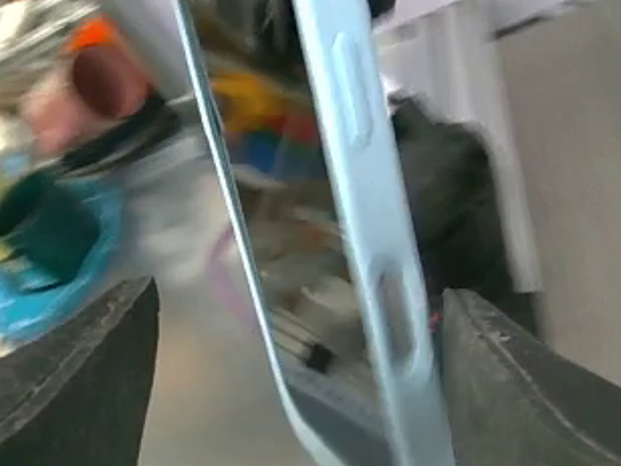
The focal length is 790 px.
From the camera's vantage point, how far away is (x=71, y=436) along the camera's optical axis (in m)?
0.099

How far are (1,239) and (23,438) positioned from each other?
2.327 feet

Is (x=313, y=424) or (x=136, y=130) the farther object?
(x=136, y=130)

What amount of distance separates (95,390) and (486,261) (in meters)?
0.416

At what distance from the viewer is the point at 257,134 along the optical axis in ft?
0.529

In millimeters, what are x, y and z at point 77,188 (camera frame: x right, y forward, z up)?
(-244, 825, 47)

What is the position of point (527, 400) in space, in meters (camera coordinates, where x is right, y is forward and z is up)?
(0.025, 0.091, -0.019)

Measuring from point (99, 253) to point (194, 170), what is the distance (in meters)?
0.129

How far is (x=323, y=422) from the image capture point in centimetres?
17.1

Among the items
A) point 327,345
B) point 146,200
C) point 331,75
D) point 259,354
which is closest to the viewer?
point 331,75

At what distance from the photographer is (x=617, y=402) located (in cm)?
9.0

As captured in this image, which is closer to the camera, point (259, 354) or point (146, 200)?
point (259, 354)

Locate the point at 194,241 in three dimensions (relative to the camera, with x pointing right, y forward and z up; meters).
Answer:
(-0.108, 0.738, -0.007)

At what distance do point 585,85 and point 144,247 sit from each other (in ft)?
1.415

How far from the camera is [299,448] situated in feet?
1.750

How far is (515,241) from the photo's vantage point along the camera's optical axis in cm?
53.8

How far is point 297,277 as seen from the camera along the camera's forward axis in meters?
0.163

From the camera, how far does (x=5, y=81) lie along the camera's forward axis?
1.302 metres

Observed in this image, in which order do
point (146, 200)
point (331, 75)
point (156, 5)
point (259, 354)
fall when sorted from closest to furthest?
point (331, 75), point (259, 354), point (156, 5), point (146, 200)

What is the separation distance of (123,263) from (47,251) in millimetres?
74

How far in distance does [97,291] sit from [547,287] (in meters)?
0.443

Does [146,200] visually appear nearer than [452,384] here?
No

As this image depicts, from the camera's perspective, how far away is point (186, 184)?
80.3cm
